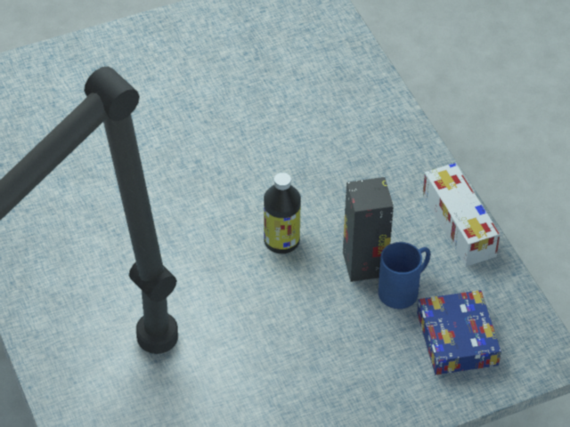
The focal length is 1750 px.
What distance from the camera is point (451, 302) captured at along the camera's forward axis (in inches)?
125.24

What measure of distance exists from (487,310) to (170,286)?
58.5 cm

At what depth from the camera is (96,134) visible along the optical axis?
350.0 centimetres

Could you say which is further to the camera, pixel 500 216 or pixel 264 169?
pixel 500 216

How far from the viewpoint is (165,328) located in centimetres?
313.3

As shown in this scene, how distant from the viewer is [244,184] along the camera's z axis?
3419 millimetres

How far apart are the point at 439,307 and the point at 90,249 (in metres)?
0.672

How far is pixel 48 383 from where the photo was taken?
3.114m

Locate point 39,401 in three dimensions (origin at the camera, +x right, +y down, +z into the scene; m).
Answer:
(-0.434, 0.333, 3.089)

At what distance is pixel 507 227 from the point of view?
4.274 metres

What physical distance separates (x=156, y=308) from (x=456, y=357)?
0.539 m

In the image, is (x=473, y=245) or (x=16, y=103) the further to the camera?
(x=16, y=103)

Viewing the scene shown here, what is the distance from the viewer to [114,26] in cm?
370.0

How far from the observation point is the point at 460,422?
3.070 m

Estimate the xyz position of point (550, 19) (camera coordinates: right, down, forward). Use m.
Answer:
(0.723, -0.529, 4.746)

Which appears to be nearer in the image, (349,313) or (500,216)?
(349,313)

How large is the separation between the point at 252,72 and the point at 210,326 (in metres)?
0.654

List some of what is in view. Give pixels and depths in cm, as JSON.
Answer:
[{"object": "mug", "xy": [401, 274], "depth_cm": 314.7}]
